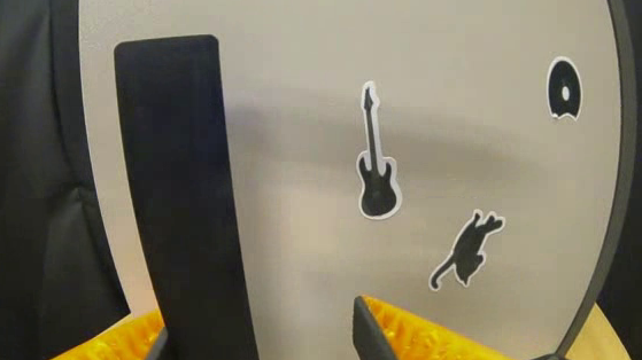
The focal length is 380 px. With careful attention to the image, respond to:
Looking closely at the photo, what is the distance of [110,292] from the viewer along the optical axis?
91.2cm

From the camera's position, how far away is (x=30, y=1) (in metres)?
0.666

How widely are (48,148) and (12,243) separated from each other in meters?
0.307

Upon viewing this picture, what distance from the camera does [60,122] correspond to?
80.4 centimetres

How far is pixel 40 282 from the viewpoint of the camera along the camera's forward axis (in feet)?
2.499

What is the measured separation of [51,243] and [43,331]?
12.11 inches

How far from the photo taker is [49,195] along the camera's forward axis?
79.2cm

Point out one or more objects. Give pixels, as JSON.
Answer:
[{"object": "guitar", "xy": [371, 162]}, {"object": "black vertical handle", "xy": [185, 203]}, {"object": "dark disc", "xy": [565, 90]}, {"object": "shoe cabinet door", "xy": [331, 99]}, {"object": "cat", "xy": [466, 248]}]

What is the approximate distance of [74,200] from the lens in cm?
84.6

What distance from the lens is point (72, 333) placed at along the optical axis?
0.820m

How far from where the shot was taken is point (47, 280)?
778mm

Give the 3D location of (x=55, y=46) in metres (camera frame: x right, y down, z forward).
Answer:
(-0.699, -0.400, 0.758)

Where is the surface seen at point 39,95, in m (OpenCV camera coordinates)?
(-0.716, -0.237, 0.746)
